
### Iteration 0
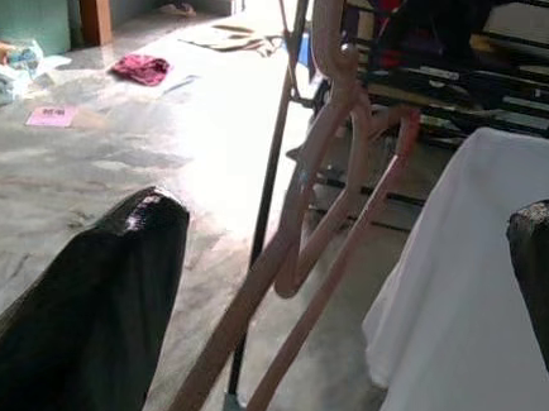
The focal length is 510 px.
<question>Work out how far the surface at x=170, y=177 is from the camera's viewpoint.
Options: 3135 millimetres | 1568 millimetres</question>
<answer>1568 millimetres</answer>

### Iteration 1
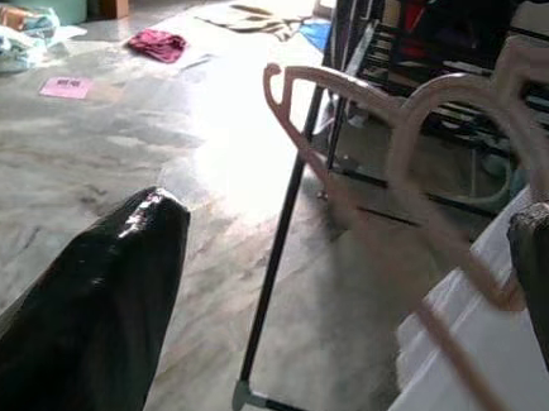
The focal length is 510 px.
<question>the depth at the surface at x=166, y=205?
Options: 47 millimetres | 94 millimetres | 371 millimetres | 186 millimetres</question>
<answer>94 millimetres</answer>
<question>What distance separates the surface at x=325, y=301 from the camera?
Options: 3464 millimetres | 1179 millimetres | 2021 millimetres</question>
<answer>1179 millimetres</answer>
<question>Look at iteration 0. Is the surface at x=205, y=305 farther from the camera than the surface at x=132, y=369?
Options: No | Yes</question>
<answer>Yes</answer>
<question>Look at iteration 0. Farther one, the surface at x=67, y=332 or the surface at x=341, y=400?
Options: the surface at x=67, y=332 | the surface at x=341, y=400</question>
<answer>the surface at x=341, y=400</answer>
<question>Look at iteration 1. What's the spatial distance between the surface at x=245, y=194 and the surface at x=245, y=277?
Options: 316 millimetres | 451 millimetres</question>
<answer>316 millimetres</answer>
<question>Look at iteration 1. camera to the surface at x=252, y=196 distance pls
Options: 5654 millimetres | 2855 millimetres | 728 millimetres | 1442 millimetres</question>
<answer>1442 millimetres</answer>
